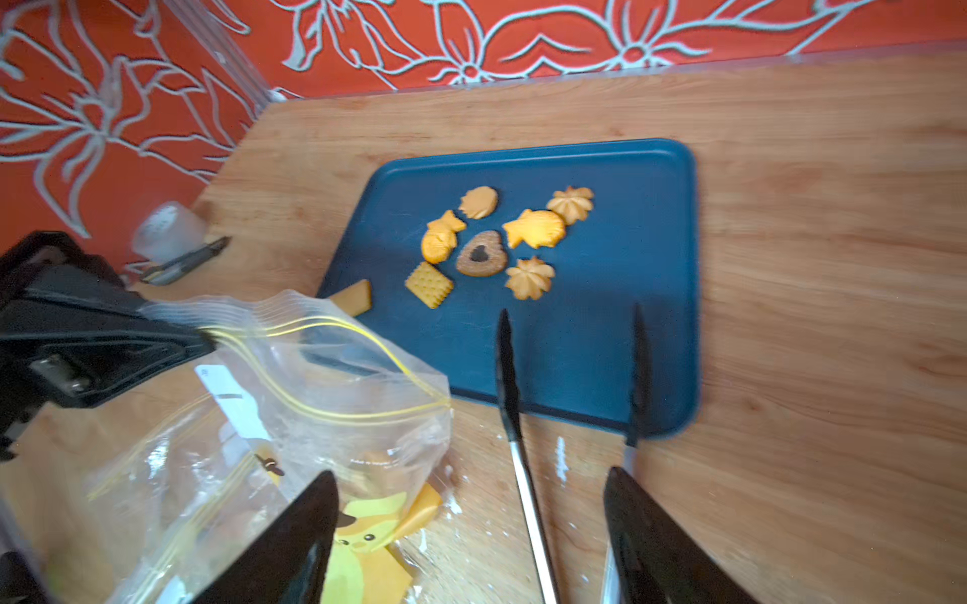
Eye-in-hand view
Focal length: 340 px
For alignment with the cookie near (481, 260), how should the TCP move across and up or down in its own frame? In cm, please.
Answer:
It's 0.6 cm right and 3.7 cm down.
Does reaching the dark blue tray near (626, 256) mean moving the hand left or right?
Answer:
Should be right.
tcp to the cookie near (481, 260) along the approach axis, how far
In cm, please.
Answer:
Around 25.8 cm to go.
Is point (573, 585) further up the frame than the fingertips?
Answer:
No.
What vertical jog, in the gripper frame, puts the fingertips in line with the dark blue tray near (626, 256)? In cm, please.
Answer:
The gripper should go 2.0 cm down.
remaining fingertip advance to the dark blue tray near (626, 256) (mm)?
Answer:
226 mm along the approach axis.
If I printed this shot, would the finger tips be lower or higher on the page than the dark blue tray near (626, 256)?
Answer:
In the shot, the finger tips appear lower than the dark blue tray near (626, 256).
